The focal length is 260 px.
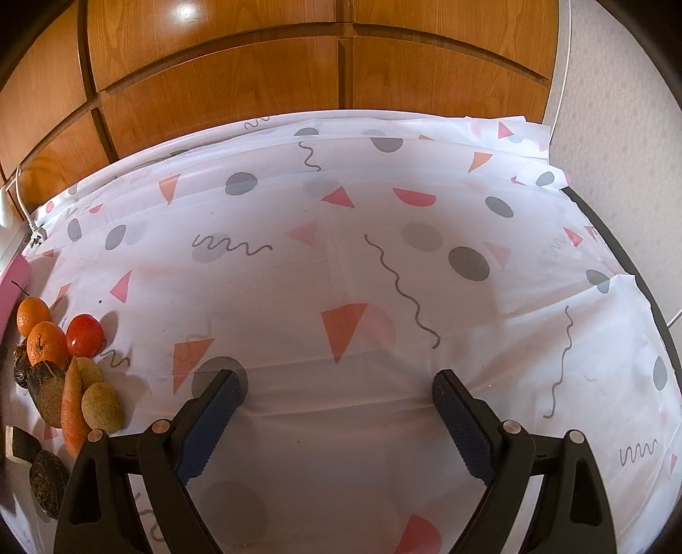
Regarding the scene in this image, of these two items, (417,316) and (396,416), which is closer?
(396,416)

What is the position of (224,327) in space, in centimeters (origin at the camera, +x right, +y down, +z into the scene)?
(-6.0, 1.6, 13.3)

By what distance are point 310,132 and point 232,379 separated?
0.962 feet

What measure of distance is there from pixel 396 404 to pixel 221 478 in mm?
84

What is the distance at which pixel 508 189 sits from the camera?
8.72 inches

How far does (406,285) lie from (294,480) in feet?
0.380

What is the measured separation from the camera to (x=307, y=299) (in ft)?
0.468

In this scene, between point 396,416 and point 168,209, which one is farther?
point 168,209

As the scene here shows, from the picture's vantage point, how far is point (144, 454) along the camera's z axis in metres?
0.047

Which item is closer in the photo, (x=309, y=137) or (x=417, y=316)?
(x=417, y=316)

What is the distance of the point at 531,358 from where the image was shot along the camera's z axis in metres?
0.114

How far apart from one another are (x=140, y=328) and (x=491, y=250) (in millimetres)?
247

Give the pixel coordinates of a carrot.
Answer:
(71, 403)

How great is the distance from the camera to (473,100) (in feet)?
0.920

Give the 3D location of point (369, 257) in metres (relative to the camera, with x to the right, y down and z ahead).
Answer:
(0.021, -0.025, 0.161)

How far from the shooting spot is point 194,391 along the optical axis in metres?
0.110

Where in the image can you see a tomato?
(84, 335)

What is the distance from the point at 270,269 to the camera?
0.158m

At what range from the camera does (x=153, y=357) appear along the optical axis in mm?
120

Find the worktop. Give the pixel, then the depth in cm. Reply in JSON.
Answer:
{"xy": [384, 264], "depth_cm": 15.7}
